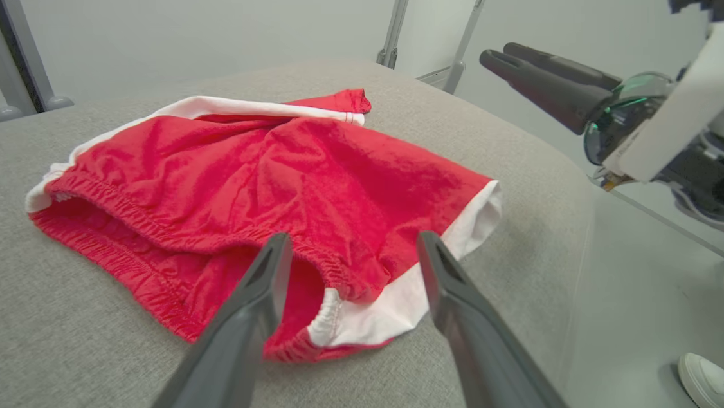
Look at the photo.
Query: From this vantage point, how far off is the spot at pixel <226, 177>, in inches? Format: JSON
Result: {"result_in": 8.9}
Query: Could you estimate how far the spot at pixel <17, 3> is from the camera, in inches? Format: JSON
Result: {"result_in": 16.7}
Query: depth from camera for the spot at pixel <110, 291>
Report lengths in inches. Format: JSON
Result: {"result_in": 6.5}
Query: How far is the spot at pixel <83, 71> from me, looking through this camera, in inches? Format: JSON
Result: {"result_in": 21.0}
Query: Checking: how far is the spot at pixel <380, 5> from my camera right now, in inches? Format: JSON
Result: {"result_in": 41.0}
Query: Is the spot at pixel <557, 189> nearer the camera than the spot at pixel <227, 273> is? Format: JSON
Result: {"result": false}
